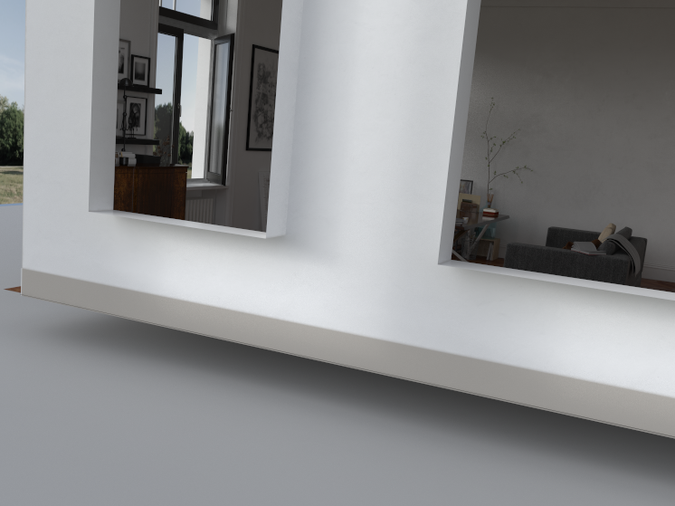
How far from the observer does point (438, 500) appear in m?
4.67

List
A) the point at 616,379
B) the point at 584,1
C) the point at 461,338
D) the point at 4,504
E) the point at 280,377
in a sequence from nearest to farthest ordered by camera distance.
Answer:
the point at 4,504, the point at 616,379, the point at 461,338, the point at 280,377, the point at 584,1

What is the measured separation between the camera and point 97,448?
494 centimetres

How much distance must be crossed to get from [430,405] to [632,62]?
7.06 m

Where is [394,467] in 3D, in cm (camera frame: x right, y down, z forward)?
(37, 137, 508)

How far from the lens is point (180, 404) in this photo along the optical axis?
586 centimetres

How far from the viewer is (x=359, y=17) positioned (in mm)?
5579

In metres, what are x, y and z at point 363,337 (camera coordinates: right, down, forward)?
(0.19, 0.61, 5.80)

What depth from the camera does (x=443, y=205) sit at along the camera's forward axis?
5460mm

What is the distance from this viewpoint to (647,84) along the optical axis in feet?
36.9

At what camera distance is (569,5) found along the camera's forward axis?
1154 centimetres

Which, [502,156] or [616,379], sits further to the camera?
[502,156]

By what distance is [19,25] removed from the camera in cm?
1096

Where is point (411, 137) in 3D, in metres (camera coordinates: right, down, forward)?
(0.50, -0.79, 5.51)

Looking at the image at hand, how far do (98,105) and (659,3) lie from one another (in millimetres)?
8108

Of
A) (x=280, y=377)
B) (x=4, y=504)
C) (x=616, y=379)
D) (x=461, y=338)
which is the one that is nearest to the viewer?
(x=4, y=504)

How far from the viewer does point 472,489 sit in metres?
4.87

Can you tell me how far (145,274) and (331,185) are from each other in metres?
1.85

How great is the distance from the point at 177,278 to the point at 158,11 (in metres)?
3.40

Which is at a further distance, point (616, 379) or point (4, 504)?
point (616, 379)

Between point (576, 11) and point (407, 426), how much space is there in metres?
7.88

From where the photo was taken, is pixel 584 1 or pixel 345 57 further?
pixel 584 1

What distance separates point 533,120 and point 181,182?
5.97 m
